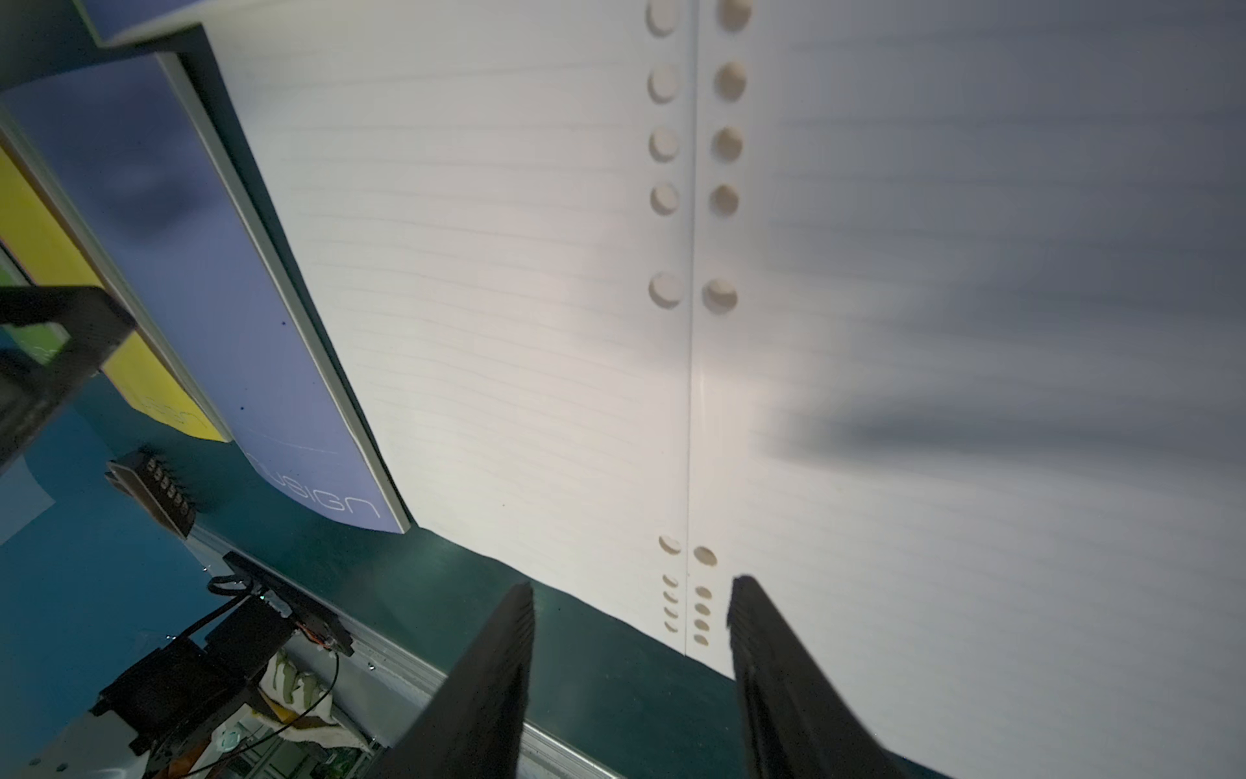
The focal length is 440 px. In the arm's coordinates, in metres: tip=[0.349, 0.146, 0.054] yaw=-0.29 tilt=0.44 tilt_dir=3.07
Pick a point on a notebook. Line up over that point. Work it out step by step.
Notebook: at (772, 287)
Where the gripper would land: (688, 478)
Error right in the picture ≈ 0.015 m
Error up in the picture ≈ 0.059 m
Picture right, in the arm's axes = (cos(yaw), sin(yaw)) = (cos(-0.29), sin(-0.29)) = (0.958, -0.286)
Picture up, in the arm's axes = (-sin(yaw), cos(yaw)) = (0.286, 0.958)
Move = error right × picture right + error up × picture up = 0.015 × (0.958, -0.286) + 0.059 × (0.286, 0.958) = (0.031, 0.052) m
New position = tip + move = (0.349, 0.146) + (0.031, 0.052) = (0.380, 0.198) m
Length of the move = √(0.031² + 0.052²) = 0.061 m
Lined up to begin with (within 0.02 m)? 0.061 ≥ 0.02, so no
